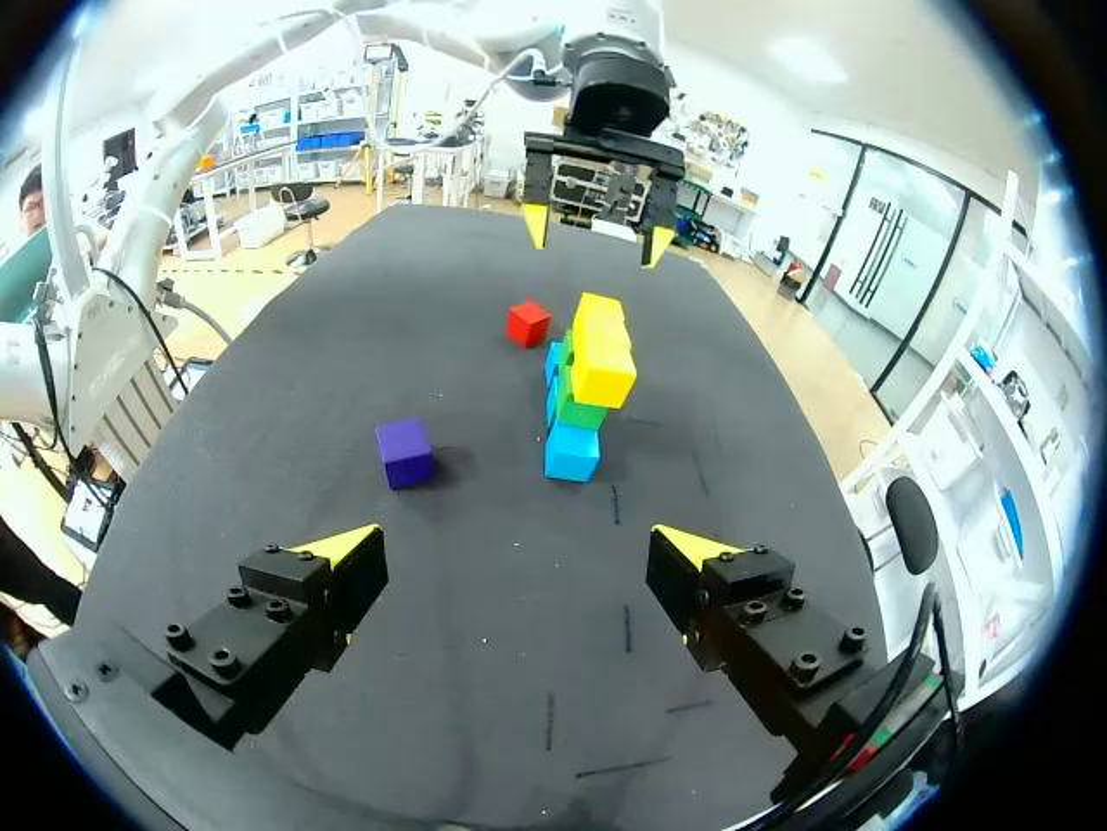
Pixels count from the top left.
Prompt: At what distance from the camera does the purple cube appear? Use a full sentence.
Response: In camera coordinates, the purple cube has a depth of 209 mm.

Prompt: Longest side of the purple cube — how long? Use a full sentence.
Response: Physically, the purple cube is about 42 mm in length.

